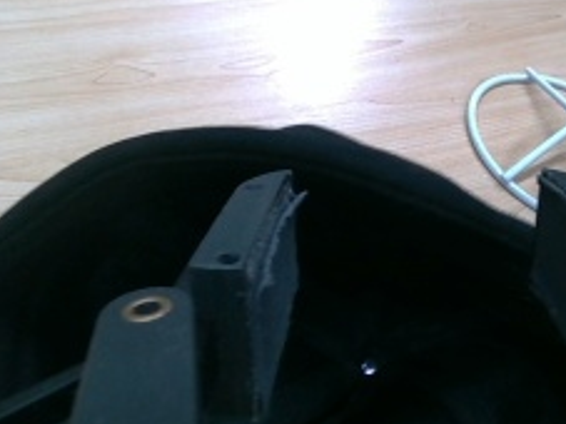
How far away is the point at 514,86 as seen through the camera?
355 millimetres

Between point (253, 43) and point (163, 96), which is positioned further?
point (253, 43)

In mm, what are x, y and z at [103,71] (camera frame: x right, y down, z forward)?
(-96, -77, 305)

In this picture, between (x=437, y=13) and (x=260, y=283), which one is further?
(x=437, y=13)

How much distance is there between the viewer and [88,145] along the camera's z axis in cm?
27.2

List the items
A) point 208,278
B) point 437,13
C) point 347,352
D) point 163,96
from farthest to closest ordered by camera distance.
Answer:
point 437,13 > point 163,96 > point 347,352 > point 208,278

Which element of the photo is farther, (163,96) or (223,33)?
(223,33)

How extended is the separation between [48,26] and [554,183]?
1.011 feet

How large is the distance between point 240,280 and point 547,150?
28.2 cm

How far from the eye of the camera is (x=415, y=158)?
29.8cm

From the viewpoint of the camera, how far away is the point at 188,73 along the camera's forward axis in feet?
1.027

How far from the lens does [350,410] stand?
196 mm

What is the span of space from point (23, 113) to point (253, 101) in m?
0.112

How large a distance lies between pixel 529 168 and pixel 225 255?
0.920ft

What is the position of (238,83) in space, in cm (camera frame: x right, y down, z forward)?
(-2.5, -7.4, 31.5)

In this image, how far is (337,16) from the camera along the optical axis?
37.1cm

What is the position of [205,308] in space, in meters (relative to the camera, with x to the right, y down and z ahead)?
(-0.010, 0.013, 0.076)

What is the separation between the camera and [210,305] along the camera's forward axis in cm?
7.5

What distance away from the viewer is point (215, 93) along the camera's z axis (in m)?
0.306

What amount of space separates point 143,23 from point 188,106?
0.075m

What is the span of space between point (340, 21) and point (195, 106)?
13.4 cm

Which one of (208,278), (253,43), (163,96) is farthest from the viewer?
(253,43)

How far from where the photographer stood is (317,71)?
1.088ft
